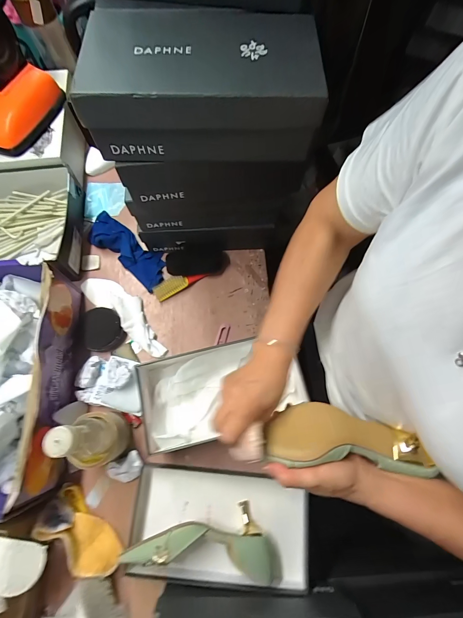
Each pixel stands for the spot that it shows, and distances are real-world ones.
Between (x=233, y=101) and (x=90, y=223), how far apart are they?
0.518 metres

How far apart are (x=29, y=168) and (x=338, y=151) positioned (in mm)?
947

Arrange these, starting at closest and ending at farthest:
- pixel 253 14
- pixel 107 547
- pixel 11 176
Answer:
pixel 253 14 → pixel 107 547 → pixel 11 176

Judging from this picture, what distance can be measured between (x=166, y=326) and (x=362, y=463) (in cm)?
44.9

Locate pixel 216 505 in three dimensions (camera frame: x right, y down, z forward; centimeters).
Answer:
(-2.8, 36.4, 52.4)

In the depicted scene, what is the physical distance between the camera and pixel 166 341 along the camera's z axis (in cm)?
61.9

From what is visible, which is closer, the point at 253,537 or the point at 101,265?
the point at 253,537

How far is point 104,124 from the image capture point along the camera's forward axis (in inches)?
13.97

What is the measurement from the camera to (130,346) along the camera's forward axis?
0.605m

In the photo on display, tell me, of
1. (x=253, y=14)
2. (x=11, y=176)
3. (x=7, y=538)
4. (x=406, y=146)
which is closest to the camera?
(x=406, y=146)

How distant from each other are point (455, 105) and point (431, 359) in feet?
0.581

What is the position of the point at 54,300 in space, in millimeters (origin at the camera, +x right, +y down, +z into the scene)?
(-344, -16, 548)

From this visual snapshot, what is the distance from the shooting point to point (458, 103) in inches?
7.14

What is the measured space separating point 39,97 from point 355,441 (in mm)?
909

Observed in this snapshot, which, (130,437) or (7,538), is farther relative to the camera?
(130,437)

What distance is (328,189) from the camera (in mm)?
358

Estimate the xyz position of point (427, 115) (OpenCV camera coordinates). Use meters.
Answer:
(0.141, -0.139, 0.203)

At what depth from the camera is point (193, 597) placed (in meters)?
0.435

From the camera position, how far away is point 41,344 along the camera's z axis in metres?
0.492

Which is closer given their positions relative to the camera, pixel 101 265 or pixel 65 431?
pixel 65 431

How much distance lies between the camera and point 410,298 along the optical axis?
0.743 feet

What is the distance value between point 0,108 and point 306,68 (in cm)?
65.1

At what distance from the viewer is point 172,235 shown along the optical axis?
611mm
